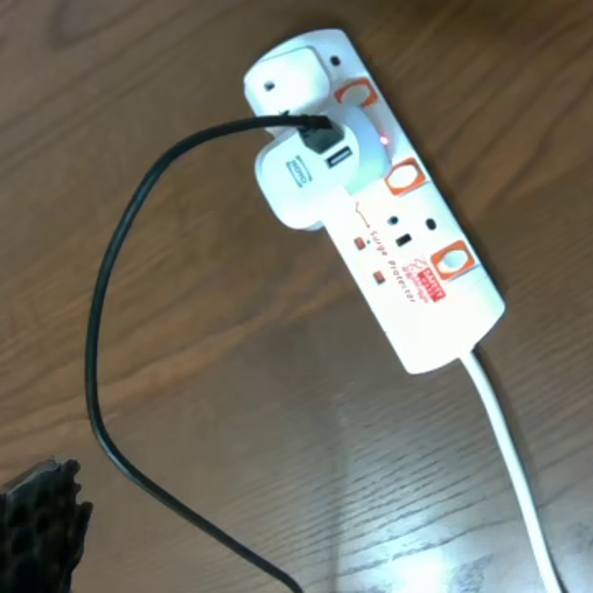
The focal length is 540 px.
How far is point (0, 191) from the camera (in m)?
0.392
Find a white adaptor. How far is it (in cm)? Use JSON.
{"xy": [345, 178], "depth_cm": 27.1}
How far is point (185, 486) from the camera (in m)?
0.365
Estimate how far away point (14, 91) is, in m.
0.385
